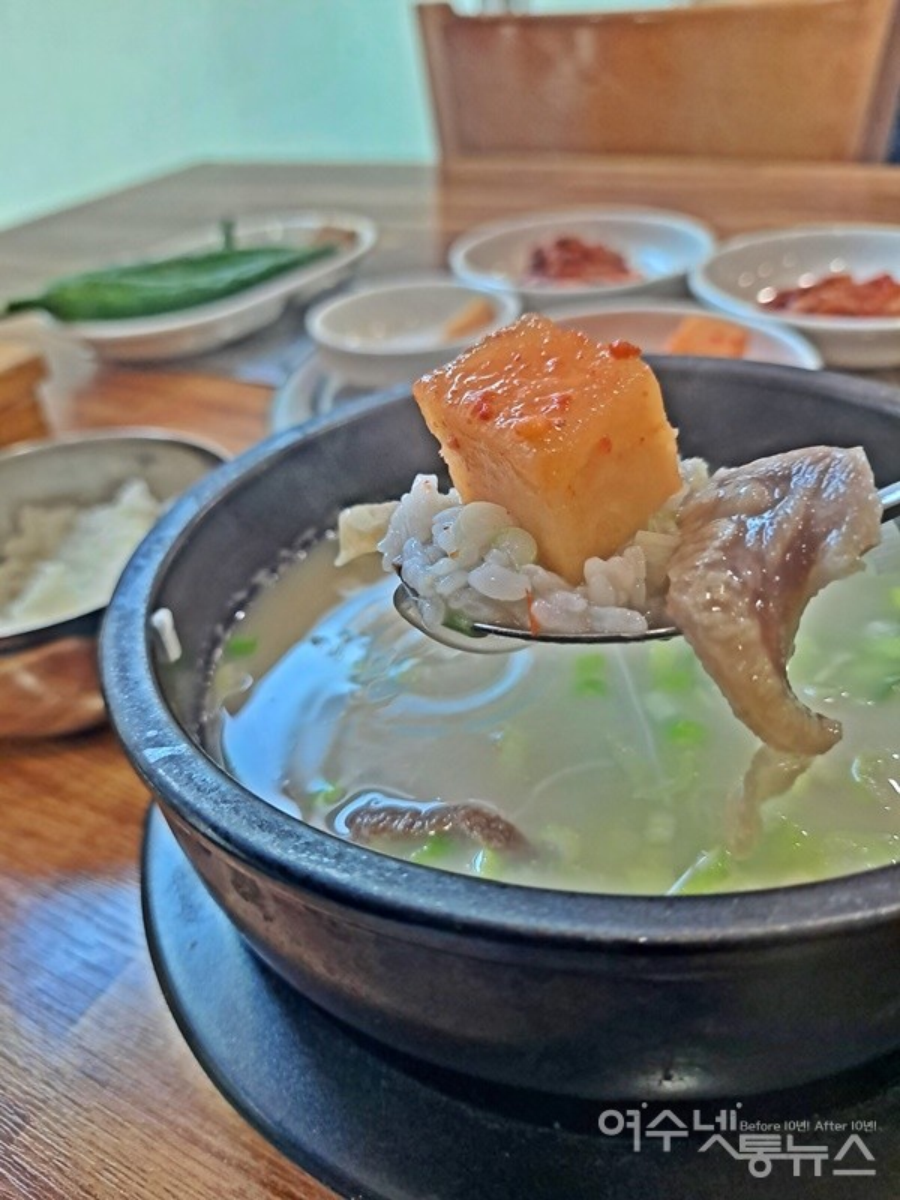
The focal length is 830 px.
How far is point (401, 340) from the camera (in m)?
0.392
